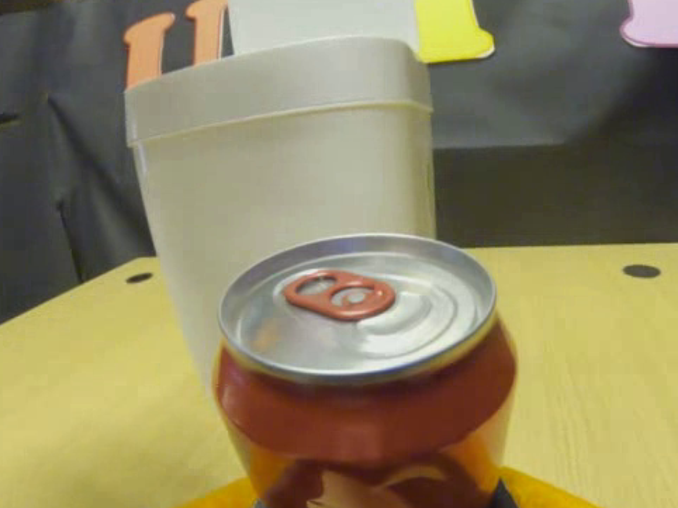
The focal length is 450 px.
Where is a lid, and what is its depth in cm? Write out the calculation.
Location: (357, 308)
Edges: (221, 308), (494, 308)
Span in pixels = 494 − 221 = 273 px
Physical span ≈ 5.6 cm
Distance from the camera = focal length × physical span / span in pixels = 450 × 5.6 / 273 = 9.2 cm
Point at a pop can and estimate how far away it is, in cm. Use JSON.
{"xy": [363, 383], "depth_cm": 7.3}
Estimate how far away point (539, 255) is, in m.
0.673
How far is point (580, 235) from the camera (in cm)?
68.8
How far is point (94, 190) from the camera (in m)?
0.915
